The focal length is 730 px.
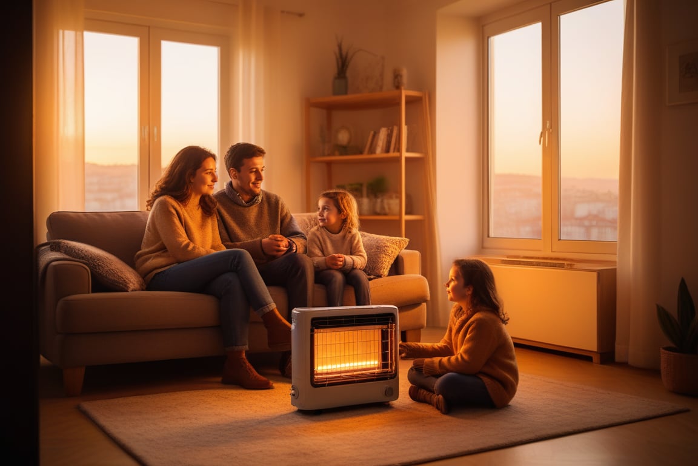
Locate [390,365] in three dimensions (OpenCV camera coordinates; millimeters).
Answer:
(155, 495, 2717)

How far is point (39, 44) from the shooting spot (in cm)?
409

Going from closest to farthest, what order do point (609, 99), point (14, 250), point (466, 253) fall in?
point (14, 250), point (609, 99), point (466, 253)

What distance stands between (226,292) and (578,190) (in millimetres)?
2356

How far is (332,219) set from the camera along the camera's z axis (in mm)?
3689

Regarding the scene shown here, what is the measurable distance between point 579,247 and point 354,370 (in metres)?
2.21

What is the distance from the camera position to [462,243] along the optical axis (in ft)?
16.6

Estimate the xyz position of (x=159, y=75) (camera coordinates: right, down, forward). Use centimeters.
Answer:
(-125, -104, 479)

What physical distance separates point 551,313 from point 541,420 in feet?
5.06

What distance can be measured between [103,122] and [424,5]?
7.57 feet

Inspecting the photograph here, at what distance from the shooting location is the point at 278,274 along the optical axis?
3.41m

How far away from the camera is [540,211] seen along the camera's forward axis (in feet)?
15.4

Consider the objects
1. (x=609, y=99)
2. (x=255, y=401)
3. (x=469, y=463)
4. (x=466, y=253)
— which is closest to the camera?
(x=469, y=463)

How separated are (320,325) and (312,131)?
2931 mm

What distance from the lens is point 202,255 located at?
3.29m

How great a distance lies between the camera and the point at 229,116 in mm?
5035

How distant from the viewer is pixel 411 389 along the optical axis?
2842 millimetres

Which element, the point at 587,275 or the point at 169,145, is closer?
the point at 587,275

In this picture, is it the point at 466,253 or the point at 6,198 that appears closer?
the point at 6,198

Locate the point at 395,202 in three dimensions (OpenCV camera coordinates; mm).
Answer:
(323, -206, 4988)

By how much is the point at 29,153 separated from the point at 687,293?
9.36 feet

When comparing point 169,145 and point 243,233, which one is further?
point 169,145

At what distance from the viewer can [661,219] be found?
3.57 m
